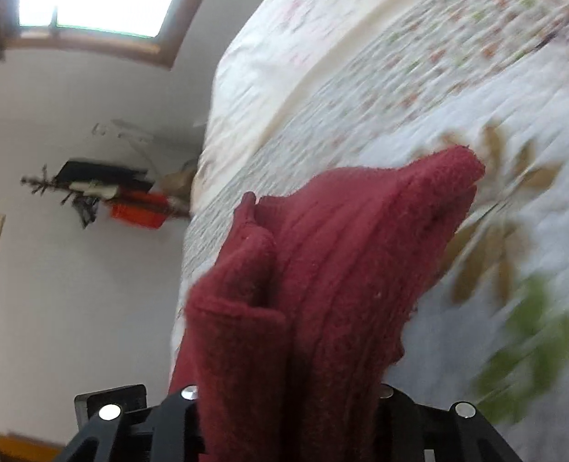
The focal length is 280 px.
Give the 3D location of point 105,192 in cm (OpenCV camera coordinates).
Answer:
(-127.3, -31.8, 171.8)

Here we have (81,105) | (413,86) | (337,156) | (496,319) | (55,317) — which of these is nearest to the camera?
(496,319)

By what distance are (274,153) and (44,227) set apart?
83.92 inches

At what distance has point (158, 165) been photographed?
2.385 meters

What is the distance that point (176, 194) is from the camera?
229.0 centimetres

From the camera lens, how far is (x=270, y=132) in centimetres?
55.5

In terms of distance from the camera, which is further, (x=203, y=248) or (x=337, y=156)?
(x=203, y=248)

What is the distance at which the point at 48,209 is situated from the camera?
5.409 feet

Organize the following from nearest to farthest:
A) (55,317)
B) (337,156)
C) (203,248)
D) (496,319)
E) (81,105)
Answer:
(496,319)
(337,156)
(203,248)
(55,317)
(81,105)

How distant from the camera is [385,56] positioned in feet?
1.011

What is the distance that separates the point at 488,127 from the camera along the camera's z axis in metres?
0.170

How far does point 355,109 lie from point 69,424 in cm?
244.3

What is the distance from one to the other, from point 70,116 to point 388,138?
111.36 inches

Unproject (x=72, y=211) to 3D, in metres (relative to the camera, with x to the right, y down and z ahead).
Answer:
(-1.672, -0.213, 1.774)

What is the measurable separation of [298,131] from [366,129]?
0.171 m

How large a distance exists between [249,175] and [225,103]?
0.533m

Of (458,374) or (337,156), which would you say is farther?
(337,156)

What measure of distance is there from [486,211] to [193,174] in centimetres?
254.0

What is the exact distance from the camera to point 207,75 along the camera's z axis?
6.105ft

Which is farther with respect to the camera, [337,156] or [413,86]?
[337,156]

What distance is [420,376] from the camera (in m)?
0.162

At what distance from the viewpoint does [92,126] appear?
6.703 ft

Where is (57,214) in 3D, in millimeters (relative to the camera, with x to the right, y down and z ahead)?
(-1778, -203, 1689)
